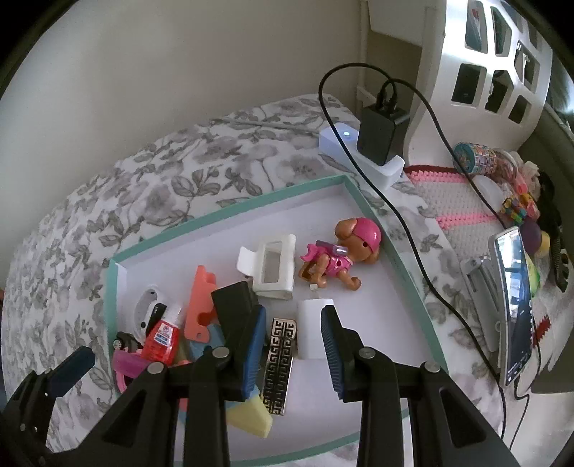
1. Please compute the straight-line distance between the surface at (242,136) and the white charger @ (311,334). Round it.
32 cm
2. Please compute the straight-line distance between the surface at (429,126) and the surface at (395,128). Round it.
11 cm
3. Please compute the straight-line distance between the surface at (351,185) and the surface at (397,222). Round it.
7 cm
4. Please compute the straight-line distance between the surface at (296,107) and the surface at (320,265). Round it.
34 cm
